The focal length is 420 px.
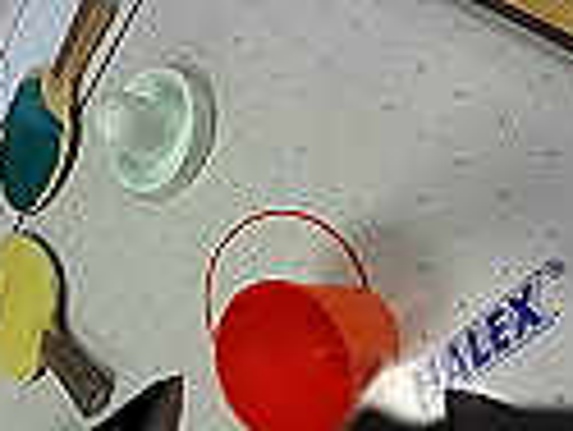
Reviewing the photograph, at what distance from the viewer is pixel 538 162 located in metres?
0.204

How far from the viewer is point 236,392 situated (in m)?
0.195

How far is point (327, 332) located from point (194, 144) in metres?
0.164

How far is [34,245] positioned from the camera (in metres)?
0.431

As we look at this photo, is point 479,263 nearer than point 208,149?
Yes

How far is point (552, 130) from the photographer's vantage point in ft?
0.662

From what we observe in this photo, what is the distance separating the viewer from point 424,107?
0.764 ft

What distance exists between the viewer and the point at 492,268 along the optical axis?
211 mm

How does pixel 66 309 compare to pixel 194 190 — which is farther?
pixel 66 309

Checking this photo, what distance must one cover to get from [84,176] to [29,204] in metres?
0.096

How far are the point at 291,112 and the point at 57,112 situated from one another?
28.5cm

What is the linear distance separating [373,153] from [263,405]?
14.9 centimetres

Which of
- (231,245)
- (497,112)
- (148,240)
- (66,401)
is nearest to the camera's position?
(497,112)

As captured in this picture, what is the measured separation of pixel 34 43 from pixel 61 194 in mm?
205

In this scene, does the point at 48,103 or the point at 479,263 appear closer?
the point at 479,263

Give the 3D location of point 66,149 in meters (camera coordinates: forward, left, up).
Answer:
(0.404, 0.224, 0.068)

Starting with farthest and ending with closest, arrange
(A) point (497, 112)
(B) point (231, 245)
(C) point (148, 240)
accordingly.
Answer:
(C) point (148, 240) > (B) point (231, 245) > (A) point (497, 112)

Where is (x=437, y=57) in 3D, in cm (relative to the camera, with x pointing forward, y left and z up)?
(23.1, -8.1, 8.5)

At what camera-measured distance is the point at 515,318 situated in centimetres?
20.5

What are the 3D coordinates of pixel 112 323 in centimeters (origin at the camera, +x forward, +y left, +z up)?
(36.6, 15.9, -9.9)

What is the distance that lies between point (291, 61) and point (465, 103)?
11.5cm

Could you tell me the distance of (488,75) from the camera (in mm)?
217

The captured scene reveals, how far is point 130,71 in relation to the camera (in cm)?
37.3
